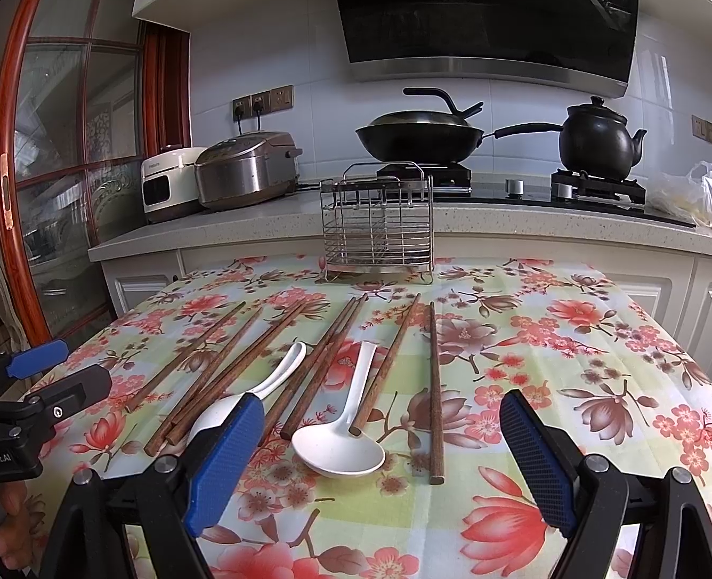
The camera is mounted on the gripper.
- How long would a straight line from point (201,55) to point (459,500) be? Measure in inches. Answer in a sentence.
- Between point (201,55) and point (459,500), the distance is 62.0 in.
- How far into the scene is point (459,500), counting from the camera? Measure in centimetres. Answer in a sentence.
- In camera coordinates, point (459,500) has a depth of 15.0 cm.
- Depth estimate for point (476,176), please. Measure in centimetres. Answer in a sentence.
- From the viewpoint of this photo, point (476,176) is 97.6 cm away.
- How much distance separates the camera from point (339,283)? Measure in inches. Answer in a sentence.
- Point (339,283) sits 19.2 in from the camera.
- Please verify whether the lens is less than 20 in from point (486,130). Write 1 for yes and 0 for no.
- 0
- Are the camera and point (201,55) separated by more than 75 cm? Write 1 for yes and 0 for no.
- 1
